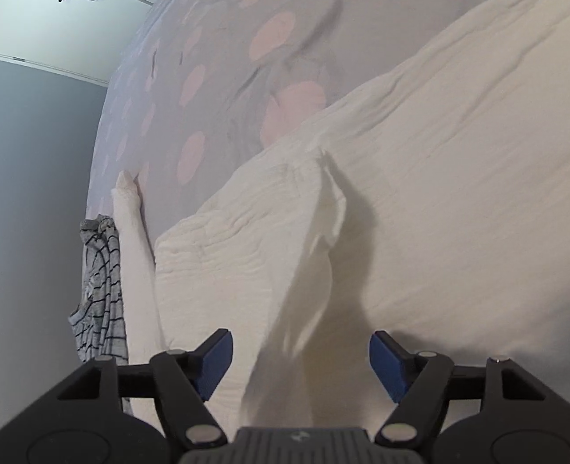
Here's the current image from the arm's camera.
[request] Which is closer to the camera if you compare the striped grey garment at (100, 287) and the white garment at (308, 270)?
[reply] The white garment
[request] Where along the depth axis is the spot at (77, 223), counting from the camera?
[reply] 1.672m
[request] The spot at (21, 222) and the spot at (144, 246): which one is nearer to the camera?
[reply] The spot at (144, 246)
[request] Say how much deeper the spot at (172, 123) sits than the spot at (230, 138).
[reply] 0.138m
[request] Which one is deeper in the image, the spot at (29, 350) or the spot at (463, 181)?
[reply] The spot at (29, 350)
[request] If you stretched a string from the spot at (29, 350) straight to the striped grey garment at (100, 287), how long would it be?
[reply] 1.289m
